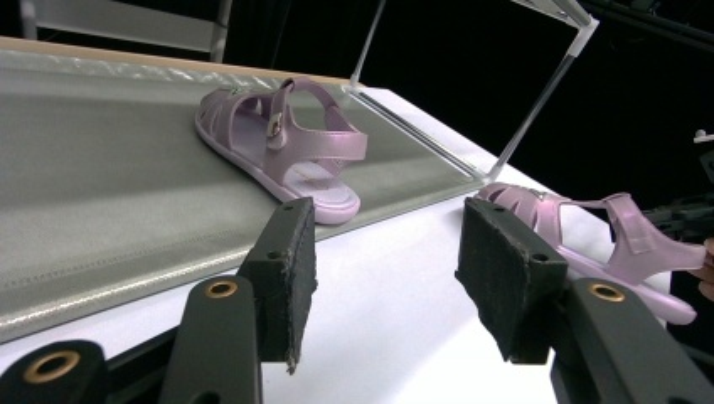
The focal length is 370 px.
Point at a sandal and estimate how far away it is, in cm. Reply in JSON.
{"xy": [290, 155], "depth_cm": 23.2}
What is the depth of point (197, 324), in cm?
5.7
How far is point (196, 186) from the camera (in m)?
0.24
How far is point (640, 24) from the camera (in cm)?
106.1
